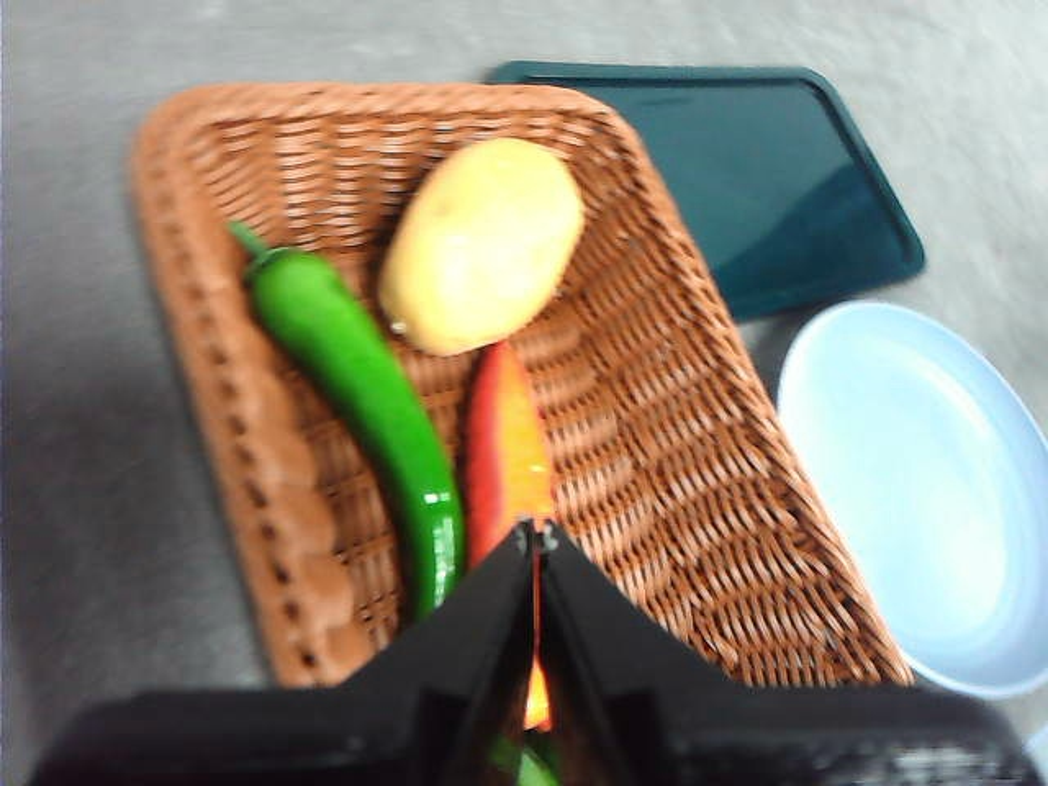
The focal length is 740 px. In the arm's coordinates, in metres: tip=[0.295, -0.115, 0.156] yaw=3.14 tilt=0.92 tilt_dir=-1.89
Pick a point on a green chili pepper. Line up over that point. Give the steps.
Green chili pepper: at (370, 408)
Where the gripper would land: (375, 663)
Error right in the image ≈ -0.017 m
Error up in the image ≈ 0.073 m
Image right, in the arm's axes = (cos(yaw), sin(yaw)) = (cos(3.14), sin(3.14)) = (-1.000, 0.002)
Image up, in the arm's axes = (-sin(yaw), cos(yaw)) = (-0.002, -1.000)
Move = error right × image right + error up × image up = -0.017 × (-1.000, 0.002) + 0.073 × (-0.002, -1.000) = (0.017, -0.073) m
Goal = tip + move = (0.295, -0.115) + (0.017, -0.073) = (0.312, -0.188) m
Length of the move = √(0.017² + (-0.073)²) = 0.075 m
Already lined up (within 0.02 m)? 0.075 ≥ 0.02, so no
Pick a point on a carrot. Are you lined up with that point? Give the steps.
Carrot: at (510, 451)
Where the gripper would land: (375, 663)
Error right in the image ≈ 0.033 m
Error up in the image ≈ 0.066 m
Image right, in the arm's axes = (cos(yaw), sin(yaw)) = (cos(3.14), sin(3.14)) = (-1.000, 0.002)
Image up, in the arm's axes = (-sin(yaw), cos(yaw)) = (-0.002, -1.000)
Move = error right × image right + error up × image up = 0.033 × (-1.000, 0.002) + 0.066 × (-0.002, -1.000) = (-0.033, -0.066) m
Goal = tip + move = (0.295, -0.115) + (-0.033, -0.066) = (0.262, -0.181) m
Length of the move = √((-0.033)² + (-0.066)²) = 0.074 m
Lined up (within 0.02 m)? 0.074 ≥ 0.02, so no
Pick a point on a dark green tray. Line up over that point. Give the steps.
Dark green tray: at (788, 182)
Where the gripper would land: (375, 663)
Error right in the image ≈ 0.216 m
Error up in the image ≈ 0.281 m
Image right, in the arm's axes = (cos(yaw), sin(yaw)) = (cos(3.14), sin(3.14)) = (-1.000, 0.002)
Image up, in the arm's axes = (-sin(yaw), cos(yaw)) = (-0.002, -1.000)
Move = error right × image right + error up × image up = 0.216 × (-1.000, 0.002) + 0.281 × (-0.002, -1.000) = (-0.217, -0.281) m
Goal = tip + move = (0.295, -0.115) + (-0.217, -0.281) = (0.078, -0.396) m
Length of the move = √((-0.217)² + (-0.281)²) = 0.355 m
Already lined up (within 0.02 m)? 0.355 ≥ 0.02, so no
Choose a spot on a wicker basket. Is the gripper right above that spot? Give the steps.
Wicker basket: at (686, 442)
Where the gripper would land: (375, 663)
Error right in the image ≈ 0.111 m
Error up in the image ≈ 0.085 m
Image right, in the arm's axes = (cos(yaw), sin(yaw)) = (cos(3.14), sin(3.14)) = (-1.000, 0.002)
Image up, in the arm's axes = (-sin(yaw), cos(yaw)) = (-0.002, -1.000)
Move = error right × image right + error up × image up = 0.111 × (-1.000, 0.002) + 0.085 × (-0.002, -1.000) = (-0.111, -0.085) m
Goal = tip + move = (0.295, -0.115) + (-0.111, -0.085) = (0.184, -0.200) m
Length of the move = √((-0.111)² + (-0.085)²) = 0.140 m
Lined up (within 0.02 m)? 0.140 ≥ 0.02, so no
